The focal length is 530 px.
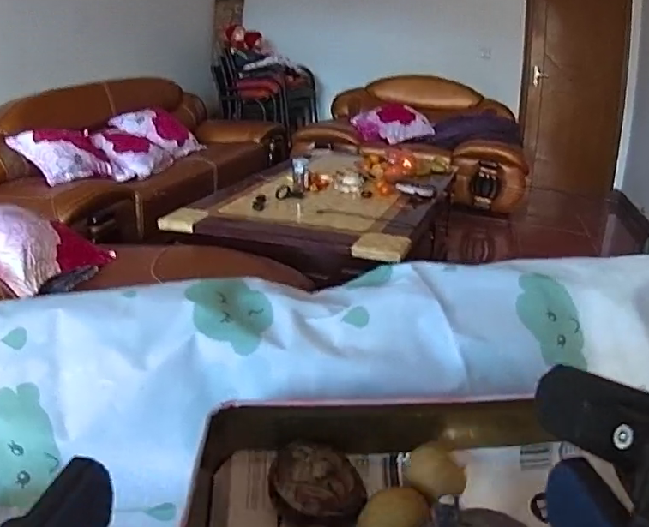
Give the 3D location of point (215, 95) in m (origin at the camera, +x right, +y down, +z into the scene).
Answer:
(-0.913, -1.431, 4.224)

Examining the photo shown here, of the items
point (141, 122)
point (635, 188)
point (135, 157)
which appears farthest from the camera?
point (635, 188)

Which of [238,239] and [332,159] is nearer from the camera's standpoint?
[238,239]

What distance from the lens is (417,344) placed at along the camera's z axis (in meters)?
0.253

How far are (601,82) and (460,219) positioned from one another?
1900mm

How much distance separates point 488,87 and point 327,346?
4.214 m

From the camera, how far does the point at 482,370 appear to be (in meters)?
0.250

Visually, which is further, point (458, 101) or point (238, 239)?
point (458, 101)

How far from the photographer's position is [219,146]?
320.9 centimetres

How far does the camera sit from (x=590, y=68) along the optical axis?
3.689 m

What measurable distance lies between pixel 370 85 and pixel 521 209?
1.473 metres

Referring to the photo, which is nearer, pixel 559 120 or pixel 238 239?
pixel 238 239

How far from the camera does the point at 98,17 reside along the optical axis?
2.923 meters

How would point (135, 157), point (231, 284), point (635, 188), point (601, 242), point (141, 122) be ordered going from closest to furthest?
point (231, 284) < point (135, 157) < point (141, 122) < point (601, 242) < point (635, 188)

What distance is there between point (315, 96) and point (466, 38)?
136.4 cm

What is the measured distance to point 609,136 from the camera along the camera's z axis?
3.830 m

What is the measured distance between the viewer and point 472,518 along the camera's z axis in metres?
0.148

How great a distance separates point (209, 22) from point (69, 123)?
218.6 cm

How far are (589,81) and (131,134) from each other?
346.1 centimetres

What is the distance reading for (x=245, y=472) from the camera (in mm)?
211

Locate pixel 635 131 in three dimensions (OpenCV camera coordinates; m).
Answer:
(2.507, -1.127, 3.633)

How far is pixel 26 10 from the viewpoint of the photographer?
92.48 inches

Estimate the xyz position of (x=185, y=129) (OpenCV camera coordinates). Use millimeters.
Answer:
(-843, -827, 3067)
